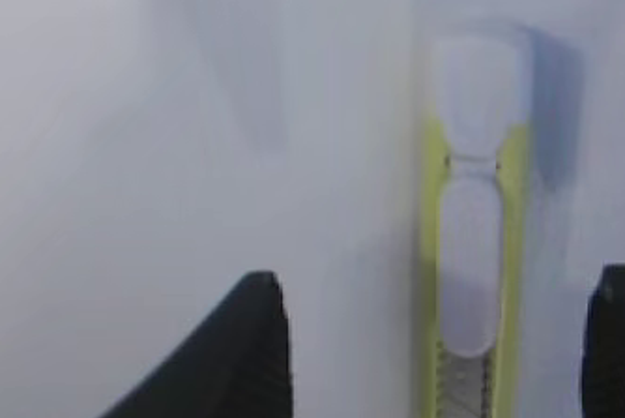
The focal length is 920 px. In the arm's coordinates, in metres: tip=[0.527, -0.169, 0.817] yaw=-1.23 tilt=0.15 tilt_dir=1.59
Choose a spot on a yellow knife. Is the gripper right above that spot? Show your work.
Yellow knife: pixel (468, 310)
Going straight down, the gripper lands at: (439, 256)
Offset right in the image ≈ 0.004 m
Offset up in the image ≈ -0.009 m
Image right, in the arm's axes = (cos(yaw), sin(yaw)) = (cos(-1.23), sin(-1.23)) = (0.334, -0.942)
Image up, in the arm's axes = (-sin(yaw), cos(yaw)) = (0.942, 0.334)
Move = offset right · image right + offset up · image up = 0.004 · (0.334, -0.942) + (-0.009) · (0.942, 0.334) = (-0.007, -0.007) m
New position = tip + move = (0.527, -0.169) + (-0.007, -0.007) = (0.520, -0.176) m
Length of the move = √((-0.007)² + (-0.007)²) = 0.010 m
Lined up (within 0.02 m)? 0.010 < 0.02, so yes
